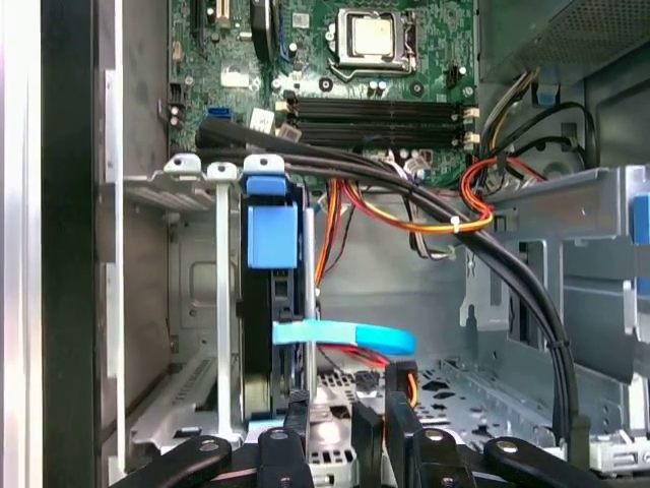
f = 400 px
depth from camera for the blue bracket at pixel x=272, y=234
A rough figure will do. Roughly 17 cm.
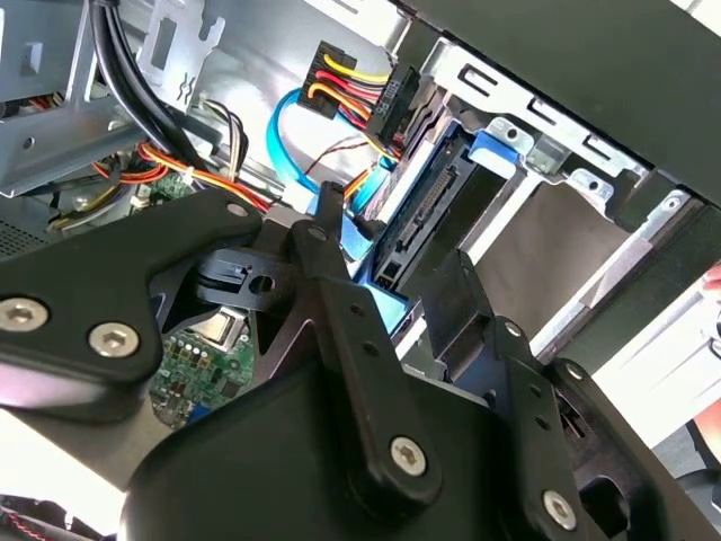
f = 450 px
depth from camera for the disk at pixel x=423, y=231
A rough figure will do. Roughly 18 cm.
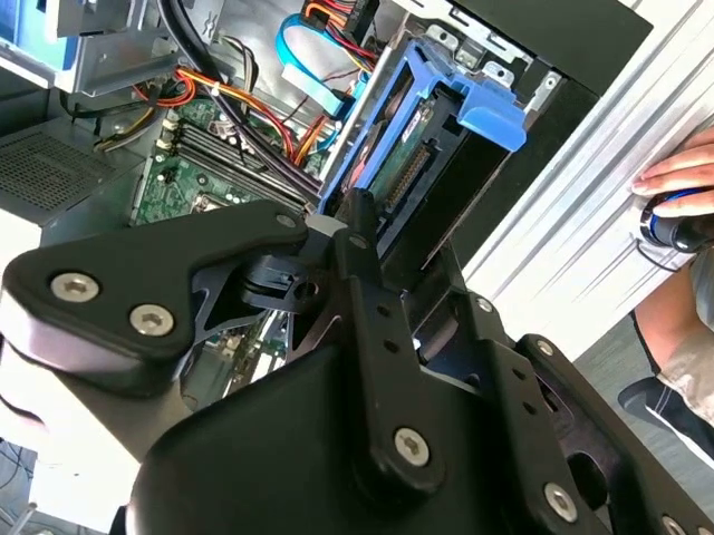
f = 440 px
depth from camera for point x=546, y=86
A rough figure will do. Roughly 22 cm.
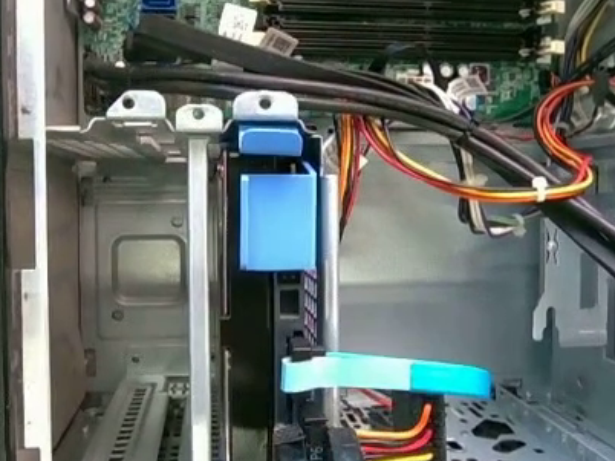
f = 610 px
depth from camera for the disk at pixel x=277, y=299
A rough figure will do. Roughly 17 cm.
